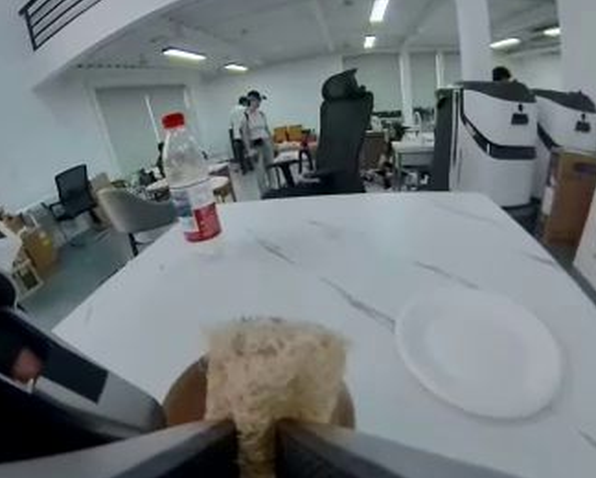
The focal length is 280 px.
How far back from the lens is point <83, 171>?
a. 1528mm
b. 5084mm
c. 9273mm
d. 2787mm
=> d
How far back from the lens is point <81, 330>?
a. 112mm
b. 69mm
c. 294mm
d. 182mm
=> c
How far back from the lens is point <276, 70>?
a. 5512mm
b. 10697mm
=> a
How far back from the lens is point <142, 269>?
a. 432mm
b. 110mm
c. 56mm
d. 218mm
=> a
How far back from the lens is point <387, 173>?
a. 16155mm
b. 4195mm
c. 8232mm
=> b
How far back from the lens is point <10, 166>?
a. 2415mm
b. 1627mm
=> a
